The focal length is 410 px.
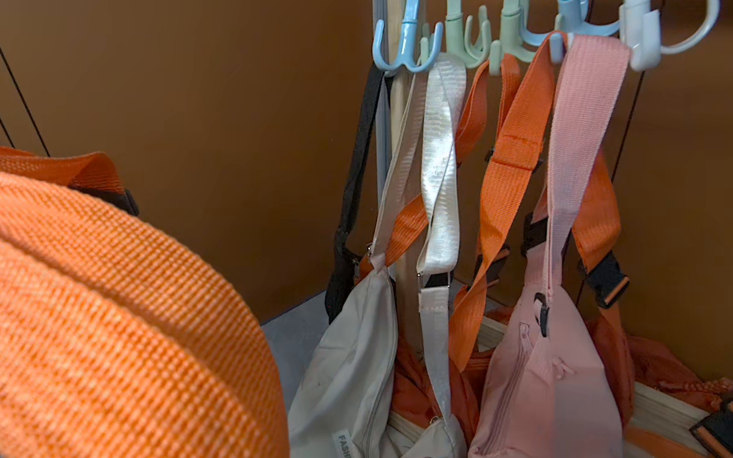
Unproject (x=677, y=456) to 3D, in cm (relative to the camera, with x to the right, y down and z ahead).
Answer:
(36.4, 25.9, 54.8)

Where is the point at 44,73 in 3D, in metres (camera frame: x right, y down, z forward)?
(-0.418, -0.191, 0.477)

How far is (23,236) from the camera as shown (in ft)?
0.203

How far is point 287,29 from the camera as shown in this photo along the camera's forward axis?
0.698m

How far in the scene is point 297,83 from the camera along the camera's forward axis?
2.437 ft

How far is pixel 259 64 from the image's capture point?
2.233ft

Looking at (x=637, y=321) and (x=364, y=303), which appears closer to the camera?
(x=364, y=303)

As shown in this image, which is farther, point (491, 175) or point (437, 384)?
point (437, 384)

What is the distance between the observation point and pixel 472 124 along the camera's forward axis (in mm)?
432

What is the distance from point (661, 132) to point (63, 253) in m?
0.672

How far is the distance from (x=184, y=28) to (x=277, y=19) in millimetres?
159

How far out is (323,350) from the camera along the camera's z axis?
2.049 ft

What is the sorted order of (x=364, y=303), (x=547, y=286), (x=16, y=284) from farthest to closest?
(x=364, y=303), (x=547, y=286), (x=16, y=284)

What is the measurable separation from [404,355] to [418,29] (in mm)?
363

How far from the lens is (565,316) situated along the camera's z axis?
0.536 m

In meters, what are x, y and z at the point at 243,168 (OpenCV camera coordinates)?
(-0.226, -0.102, 0.717)

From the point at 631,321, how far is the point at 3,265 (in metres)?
0.787

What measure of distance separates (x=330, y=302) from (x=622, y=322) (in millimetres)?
448

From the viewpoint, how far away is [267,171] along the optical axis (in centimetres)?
75.4

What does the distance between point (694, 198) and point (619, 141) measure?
104mm

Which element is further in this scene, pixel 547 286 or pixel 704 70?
pixel 704 70

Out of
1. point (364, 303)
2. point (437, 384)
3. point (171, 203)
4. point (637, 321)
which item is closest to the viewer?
point (437, 384)

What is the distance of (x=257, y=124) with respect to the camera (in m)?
0.711
